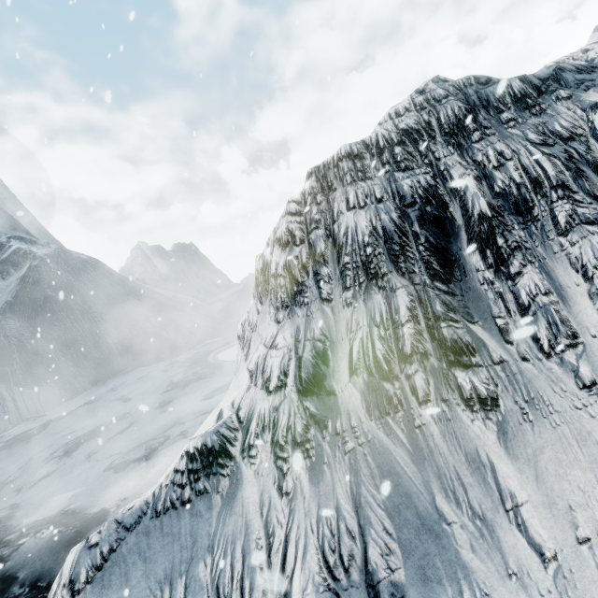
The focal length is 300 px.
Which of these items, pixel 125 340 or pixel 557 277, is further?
pixel 125 340

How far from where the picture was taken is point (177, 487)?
339 cm

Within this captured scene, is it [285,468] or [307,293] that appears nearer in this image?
[285,468]

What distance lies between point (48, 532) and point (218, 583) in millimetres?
4231

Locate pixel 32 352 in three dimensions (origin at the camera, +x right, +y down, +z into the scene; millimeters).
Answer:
(-16031, 3229, 17969)

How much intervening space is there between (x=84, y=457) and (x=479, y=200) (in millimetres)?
10839

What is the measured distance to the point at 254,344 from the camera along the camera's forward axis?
494 cm

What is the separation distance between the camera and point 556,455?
2537mm

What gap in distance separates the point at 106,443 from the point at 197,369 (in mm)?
4908

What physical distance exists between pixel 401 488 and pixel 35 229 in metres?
52.6

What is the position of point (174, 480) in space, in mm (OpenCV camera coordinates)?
(-1435, 2091, 3439)

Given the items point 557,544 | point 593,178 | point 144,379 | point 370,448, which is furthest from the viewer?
point 144,379

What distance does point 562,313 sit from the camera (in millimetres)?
3100

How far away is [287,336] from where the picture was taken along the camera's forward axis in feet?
13.7

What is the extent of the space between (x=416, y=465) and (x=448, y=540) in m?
0.58

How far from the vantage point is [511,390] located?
9.61 feet

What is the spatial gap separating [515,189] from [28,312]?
26.1 metres

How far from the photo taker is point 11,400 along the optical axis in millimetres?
15602

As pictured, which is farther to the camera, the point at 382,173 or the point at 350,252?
the point at 382,173

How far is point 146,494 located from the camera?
11.5ft

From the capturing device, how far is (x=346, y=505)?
2.75 meters

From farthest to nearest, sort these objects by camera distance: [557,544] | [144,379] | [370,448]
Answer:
[144,379], [370,448], [557,544]

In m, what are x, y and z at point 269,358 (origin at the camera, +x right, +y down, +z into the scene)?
(-0.40, 0.81, 4.08)
